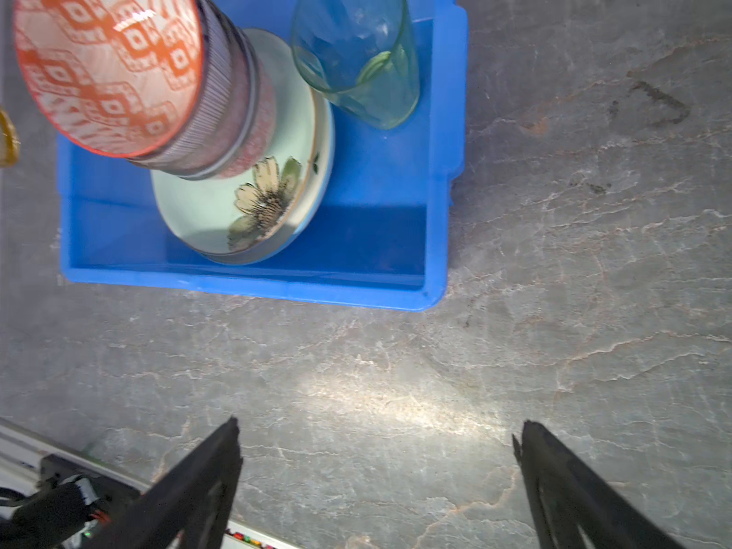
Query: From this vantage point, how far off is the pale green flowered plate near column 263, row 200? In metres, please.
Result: 0.293
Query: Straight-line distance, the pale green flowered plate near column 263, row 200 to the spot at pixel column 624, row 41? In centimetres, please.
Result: 31.6
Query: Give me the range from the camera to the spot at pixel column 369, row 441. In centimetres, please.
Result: 30.6
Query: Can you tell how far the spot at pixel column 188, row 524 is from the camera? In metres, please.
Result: 0.080
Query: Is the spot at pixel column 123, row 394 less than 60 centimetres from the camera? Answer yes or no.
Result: Yes.
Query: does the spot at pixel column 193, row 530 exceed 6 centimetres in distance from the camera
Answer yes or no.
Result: Yes.
